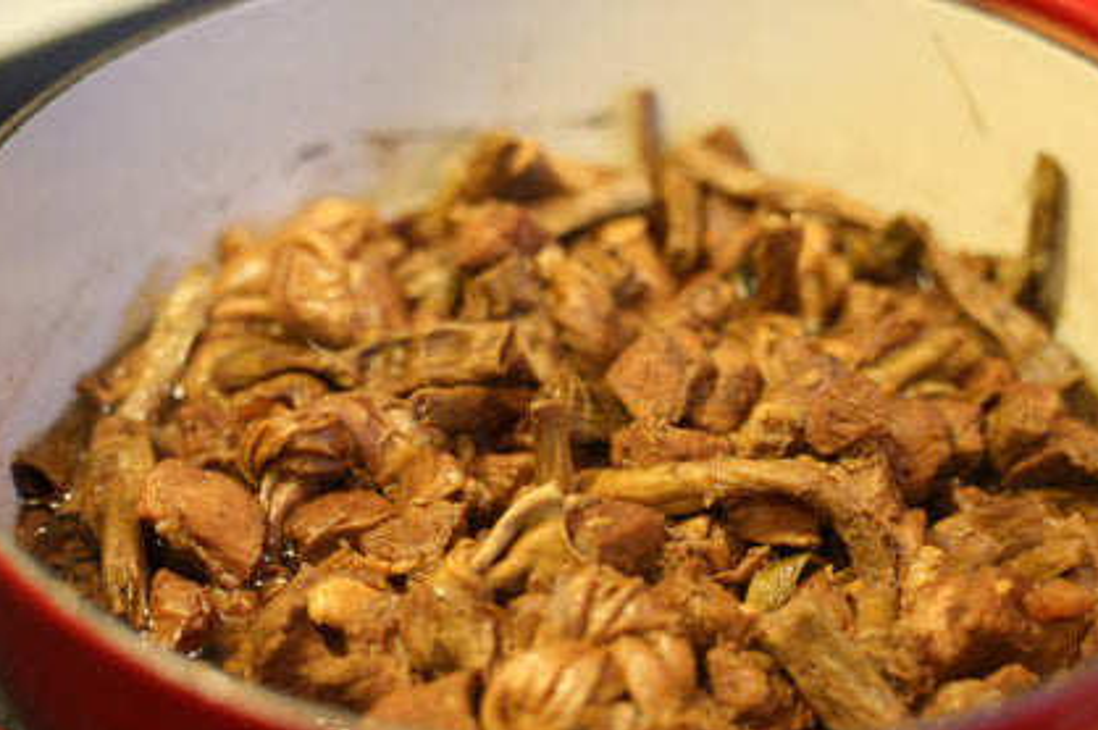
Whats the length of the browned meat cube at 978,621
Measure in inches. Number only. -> 1.3
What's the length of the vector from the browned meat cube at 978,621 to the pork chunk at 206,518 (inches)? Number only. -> 5.8
